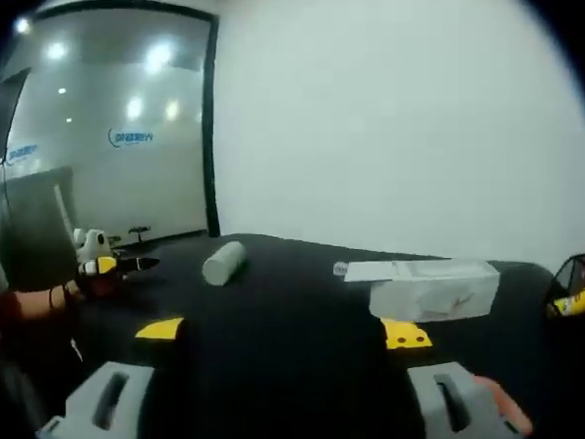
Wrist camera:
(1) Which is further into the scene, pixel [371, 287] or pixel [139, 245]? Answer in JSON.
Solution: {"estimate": "pixel [139, 245]"}
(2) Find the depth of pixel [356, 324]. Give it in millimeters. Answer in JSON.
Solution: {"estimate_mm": 250}
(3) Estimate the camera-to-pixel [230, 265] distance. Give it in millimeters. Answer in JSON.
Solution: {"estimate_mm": 425}
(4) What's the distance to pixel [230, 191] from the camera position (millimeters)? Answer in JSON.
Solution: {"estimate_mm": 993}
